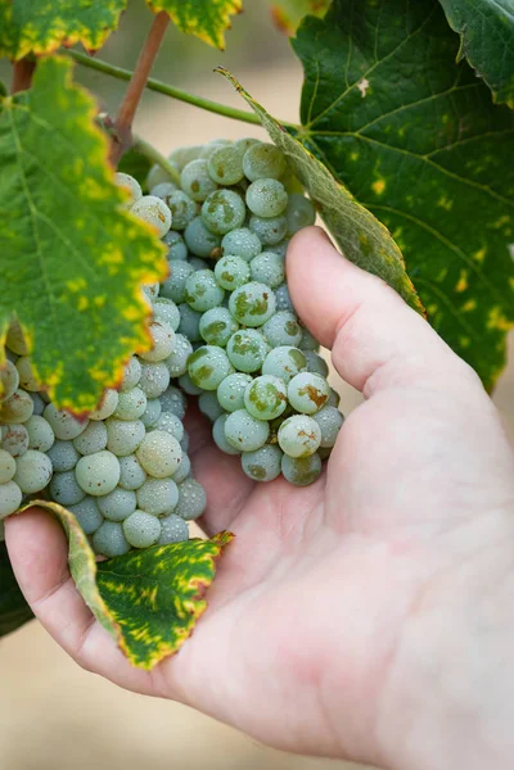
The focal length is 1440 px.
distance between the grape leaf near (341,208) and the single round grape near (252,304):
4 cm.
sensor-to-grape leaf near (341,208) distance:
40 cm.
